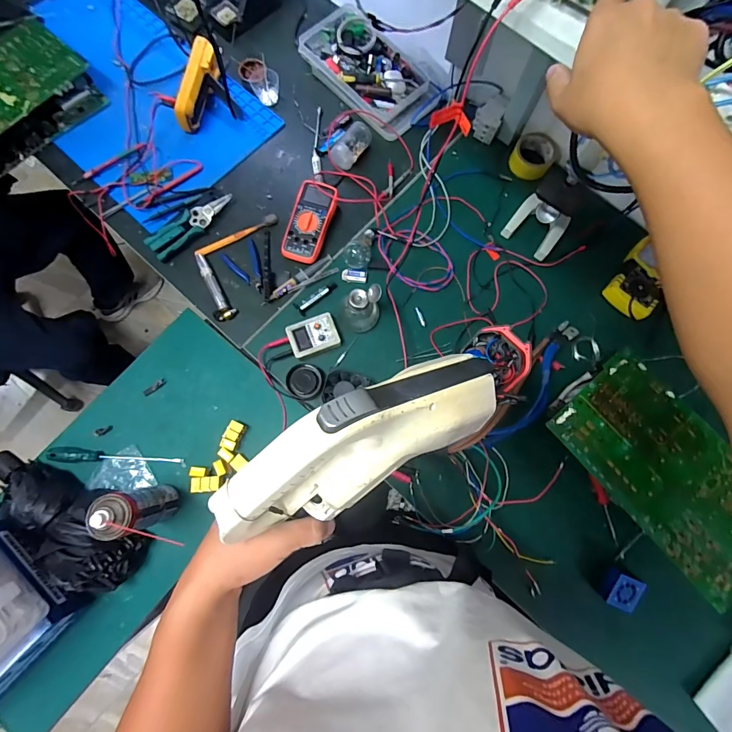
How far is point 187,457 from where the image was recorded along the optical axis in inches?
29.13

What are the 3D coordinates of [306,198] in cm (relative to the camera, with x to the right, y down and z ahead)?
(-12.6, -35.8, 82.2)

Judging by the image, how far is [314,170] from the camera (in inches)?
34.44

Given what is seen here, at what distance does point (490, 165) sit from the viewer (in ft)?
2.906

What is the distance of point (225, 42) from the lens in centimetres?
95.1

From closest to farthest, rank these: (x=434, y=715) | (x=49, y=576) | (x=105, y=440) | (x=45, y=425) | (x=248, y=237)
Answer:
(x=434, y=715) → (x=49, y=576) → (x=105, y=440) → (x=248, y=237) → (x=45, y=425)

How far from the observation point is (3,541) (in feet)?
2.039

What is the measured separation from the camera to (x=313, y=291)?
813 millimetres

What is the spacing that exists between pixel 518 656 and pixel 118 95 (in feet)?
4.273

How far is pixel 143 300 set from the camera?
1.655m

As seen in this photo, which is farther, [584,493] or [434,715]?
[584,493]

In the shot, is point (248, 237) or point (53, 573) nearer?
point (53, 573)

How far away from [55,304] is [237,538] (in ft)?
6.083

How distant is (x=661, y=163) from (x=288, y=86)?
95.3 cm

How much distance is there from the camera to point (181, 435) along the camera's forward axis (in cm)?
74.8

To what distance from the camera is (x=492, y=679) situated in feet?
0.831

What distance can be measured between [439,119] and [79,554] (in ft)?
2.672

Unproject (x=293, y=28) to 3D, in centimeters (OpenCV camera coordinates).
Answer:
(-18.5, -85.6, 97.7)

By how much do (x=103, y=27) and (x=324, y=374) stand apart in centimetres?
107.6

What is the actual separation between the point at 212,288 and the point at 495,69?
2.599 feet

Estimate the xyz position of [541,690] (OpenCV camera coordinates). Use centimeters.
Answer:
(11.1, 20.4, 24.3)

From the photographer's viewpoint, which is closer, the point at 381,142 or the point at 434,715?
the point at 434,715

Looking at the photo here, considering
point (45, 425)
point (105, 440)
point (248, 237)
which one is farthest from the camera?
point (45, 425)
